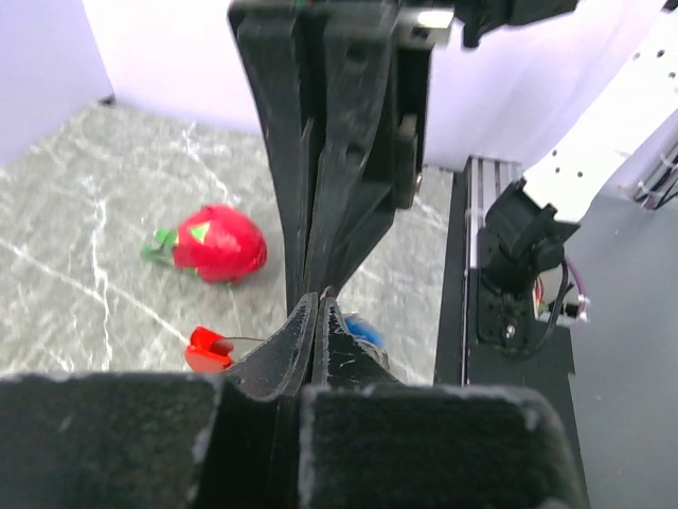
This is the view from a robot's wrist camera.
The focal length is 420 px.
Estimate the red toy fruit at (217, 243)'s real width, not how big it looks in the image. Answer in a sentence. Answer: The span of the red toy fruit at (217, 243) from edge to edge is 0.106 m.
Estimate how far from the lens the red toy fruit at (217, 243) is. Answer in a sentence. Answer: The camera's distance to the red toy fruit at (217, 243) comes out to 0.461 m.
